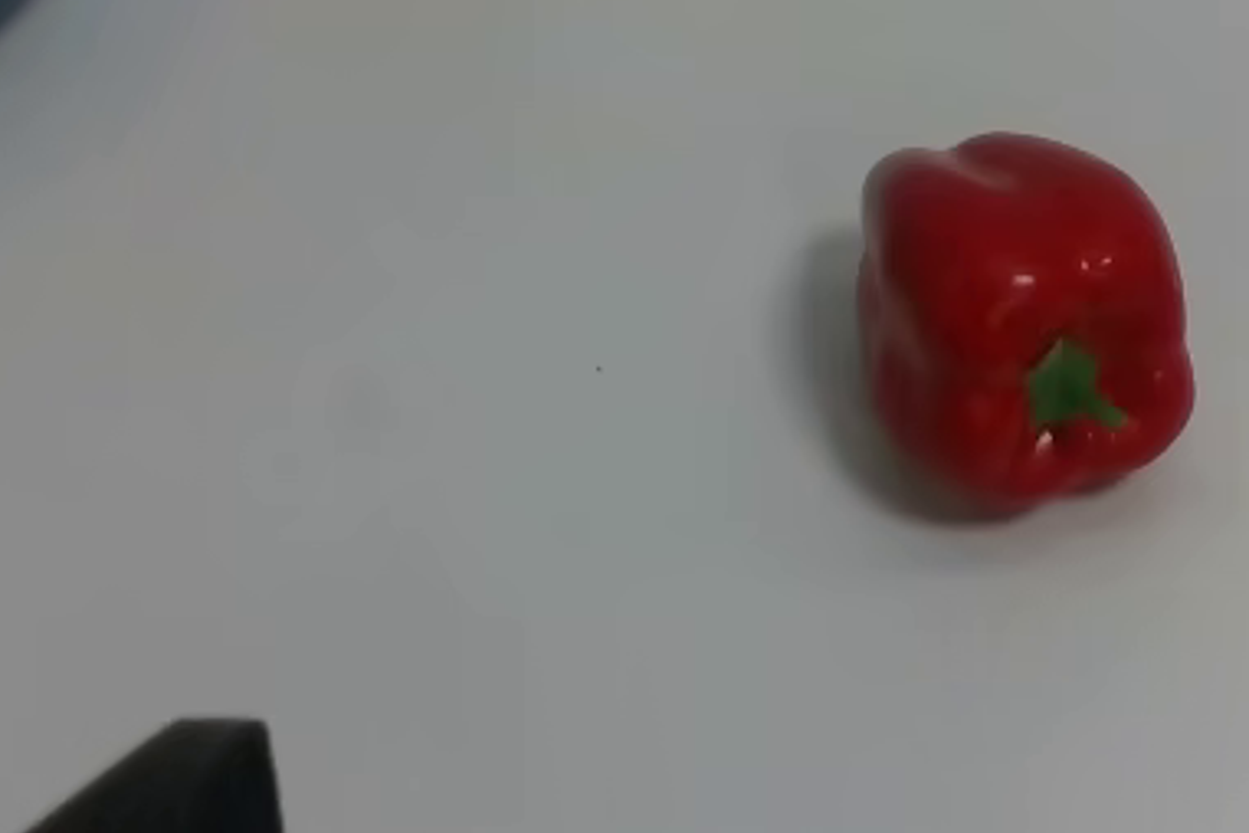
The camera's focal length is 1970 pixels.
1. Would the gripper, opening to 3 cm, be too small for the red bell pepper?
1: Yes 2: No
1
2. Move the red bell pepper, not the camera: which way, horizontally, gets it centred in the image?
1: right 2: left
2
